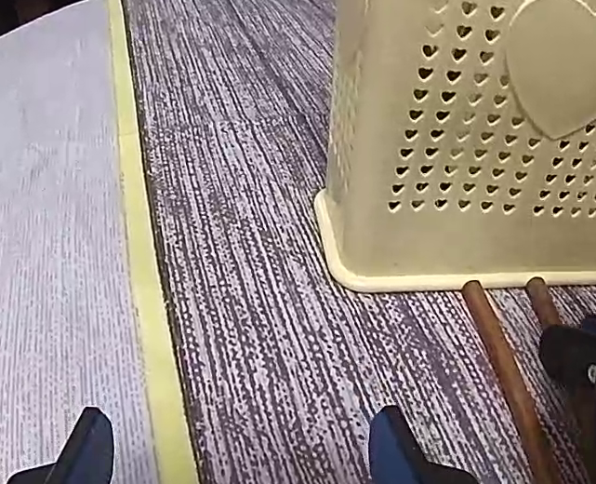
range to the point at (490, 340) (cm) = 19.5
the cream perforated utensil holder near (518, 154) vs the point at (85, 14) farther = point at (85, 14)
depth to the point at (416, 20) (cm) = 14.4
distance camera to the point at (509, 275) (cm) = 21.9
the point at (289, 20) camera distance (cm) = 41.6
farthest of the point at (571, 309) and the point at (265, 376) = point at (571, 309)
